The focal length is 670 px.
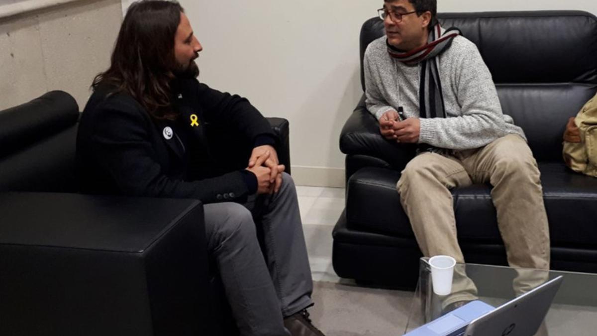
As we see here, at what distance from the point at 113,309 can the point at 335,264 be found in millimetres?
1058

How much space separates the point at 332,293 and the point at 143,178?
912 millimetres

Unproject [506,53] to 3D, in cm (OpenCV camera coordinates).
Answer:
(83, -46, 269)

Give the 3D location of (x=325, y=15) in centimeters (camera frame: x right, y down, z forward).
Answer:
(13, -72, 319)

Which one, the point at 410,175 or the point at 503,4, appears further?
the point at 503,4

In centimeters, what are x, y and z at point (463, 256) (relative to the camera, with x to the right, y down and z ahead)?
(57, 30, 231)

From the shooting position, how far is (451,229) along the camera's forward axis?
7.18ft

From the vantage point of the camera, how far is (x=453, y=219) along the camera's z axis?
2.20 m

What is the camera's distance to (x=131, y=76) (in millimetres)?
1903

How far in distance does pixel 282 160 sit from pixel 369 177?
316mm

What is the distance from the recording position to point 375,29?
9.12ft

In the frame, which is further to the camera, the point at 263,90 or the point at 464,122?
the point at 263,90

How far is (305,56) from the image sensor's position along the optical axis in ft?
10.8

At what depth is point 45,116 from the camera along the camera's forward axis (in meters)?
2.06

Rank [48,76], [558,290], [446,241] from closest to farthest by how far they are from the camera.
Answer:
[558,290], [446,241], [48,76]

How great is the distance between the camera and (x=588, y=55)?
8.75 feet

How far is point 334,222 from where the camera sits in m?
3.00

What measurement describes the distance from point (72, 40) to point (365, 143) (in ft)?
4.32

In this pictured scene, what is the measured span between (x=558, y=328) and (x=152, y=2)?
1389 mm

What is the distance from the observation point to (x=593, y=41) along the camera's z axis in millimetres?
2664

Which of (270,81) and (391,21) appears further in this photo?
(270,81)

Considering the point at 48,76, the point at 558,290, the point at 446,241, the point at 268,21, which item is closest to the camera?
the point at 558,290

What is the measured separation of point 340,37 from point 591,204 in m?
1.47
